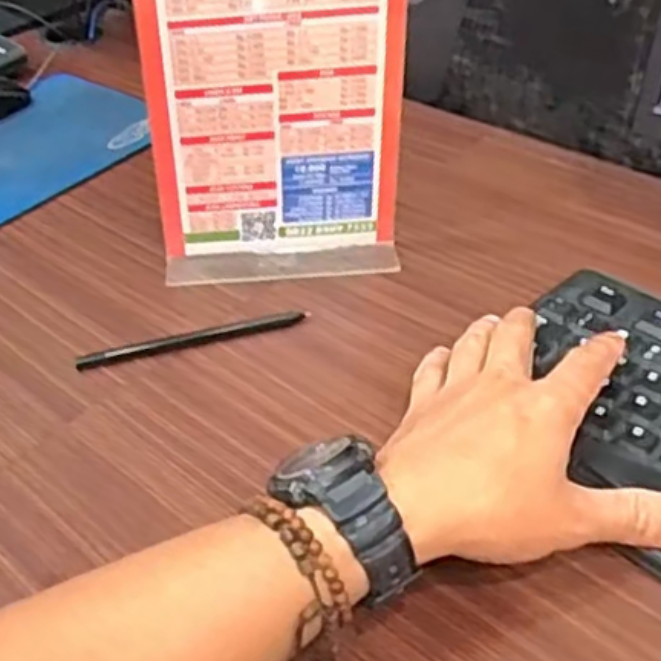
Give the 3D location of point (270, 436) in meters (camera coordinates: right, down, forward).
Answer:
(-0.032, 0.055, 0.468)

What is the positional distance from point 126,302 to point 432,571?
0.262 meters

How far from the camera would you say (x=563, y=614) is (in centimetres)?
39.1

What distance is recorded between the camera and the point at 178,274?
576mm

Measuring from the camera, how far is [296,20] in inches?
19.56

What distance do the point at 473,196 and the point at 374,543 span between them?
351mm

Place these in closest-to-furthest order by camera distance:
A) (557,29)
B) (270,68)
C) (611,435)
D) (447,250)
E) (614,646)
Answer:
(614,646) < (611,435) < (270,68) < (447,250) < (557,29)

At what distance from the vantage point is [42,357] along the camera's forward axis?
51.2 cm

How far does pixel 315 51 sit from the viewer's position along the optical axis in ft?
1.675

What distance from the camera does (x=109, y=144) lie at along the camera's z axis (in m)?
0.707

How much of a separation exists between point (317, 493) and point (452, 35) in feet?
1.687

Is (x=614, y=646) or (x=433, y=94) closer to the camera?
(x=614, y=646)

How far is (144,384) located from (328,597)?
0.684 ft

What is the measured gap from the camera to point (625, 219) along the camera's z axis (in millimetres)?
627

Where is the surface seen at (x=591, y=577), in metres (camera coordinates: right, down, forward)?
(0.110, 0.105, 0.403)

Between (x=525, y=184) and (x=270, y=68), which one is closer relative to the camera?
(x=270, y=68)

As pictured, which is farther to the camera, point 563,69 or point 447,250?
point 563,69

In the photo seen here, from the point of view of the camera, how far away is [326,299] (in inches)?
21.77

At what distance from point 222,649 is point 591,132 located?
53.3 centimetres

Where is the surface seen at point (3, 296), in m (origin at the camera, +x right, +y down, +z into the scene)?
(-0.211, -0.022, 0.560)

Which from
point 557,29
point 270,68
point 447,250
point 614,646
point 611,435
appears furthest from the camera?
point 557,29

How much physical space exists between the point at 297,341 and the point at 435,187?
178 millimetres

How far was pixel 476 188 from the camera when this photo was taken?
0.637 m
